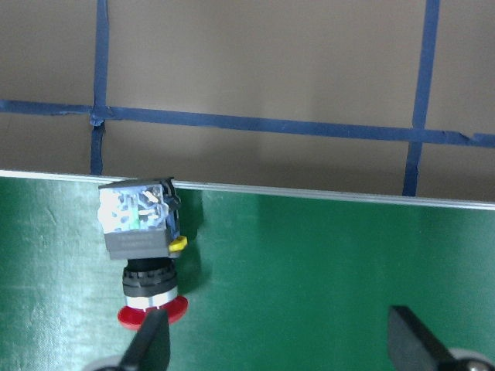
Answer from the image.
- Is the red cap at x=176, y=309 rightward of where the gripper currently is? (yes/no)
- no
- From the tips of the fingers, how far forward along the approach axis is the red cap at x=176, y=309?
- 4.2 cm
